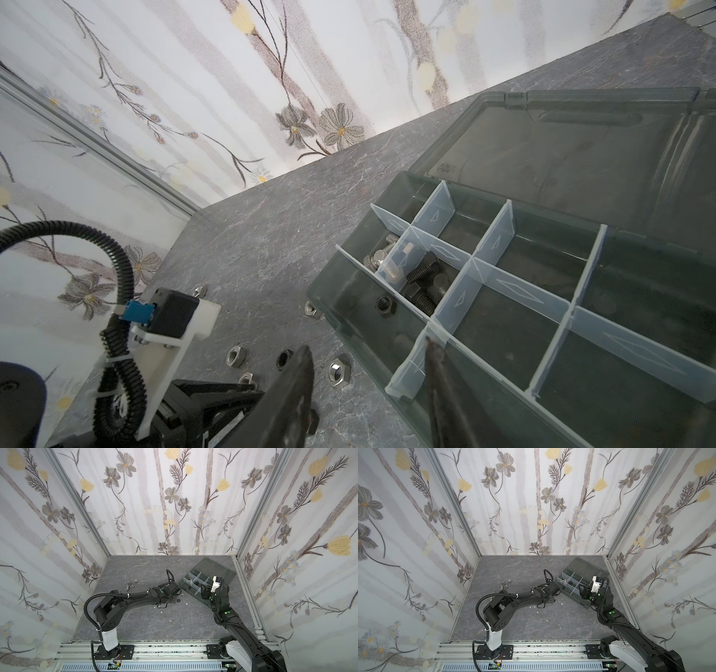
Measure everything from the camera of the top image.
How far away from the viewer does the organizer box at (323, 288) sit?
The estimated depth of the organizer box at (323, 288) from the camera is 312 millimetres.
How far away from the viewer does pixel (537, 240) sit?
The estimated depth of pixel (537, 240) from the camera is 247 millimetres.
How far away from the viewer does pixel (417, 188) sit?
The estimated depth of pixel (417, 188) from the camera is 347 millimetres.
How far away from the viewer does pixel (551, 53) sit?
The estimated depth of pixel (551, 53) from the camera is 416 millimetres.
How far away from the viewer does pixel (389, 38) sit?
The estimated depth of pixel (389, 38) from the camera is 435 millimetres.
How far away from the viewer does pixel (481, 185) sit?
The estimated depth of pixel (481, 185) from the camera is 323 millimetres.
